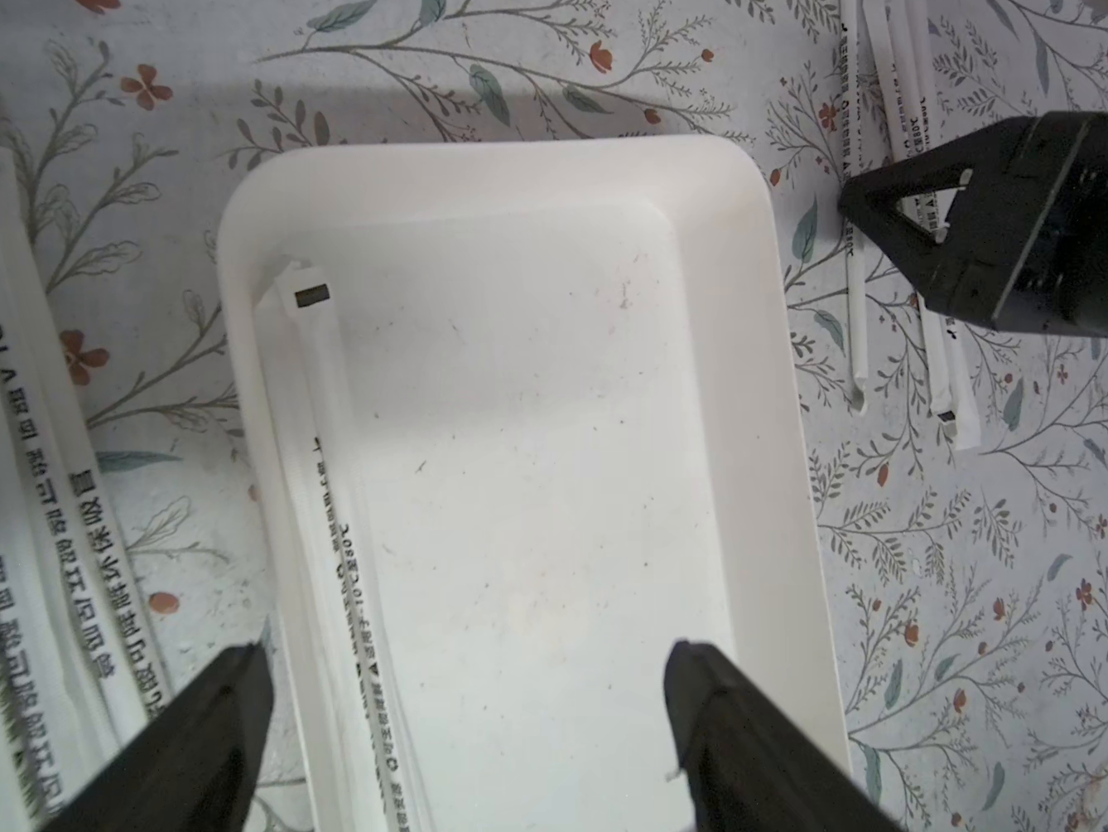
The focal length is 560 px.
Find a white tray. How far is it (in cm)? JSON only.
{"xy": [557, 283], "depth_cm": 20.2}
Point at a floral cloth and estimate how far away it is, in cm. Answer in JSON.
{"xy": [176, 24], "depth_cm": 16.1}
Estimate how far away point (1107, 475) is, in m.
0.366
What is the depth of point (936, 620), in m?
0.288
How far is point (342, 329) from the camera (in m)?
0.170
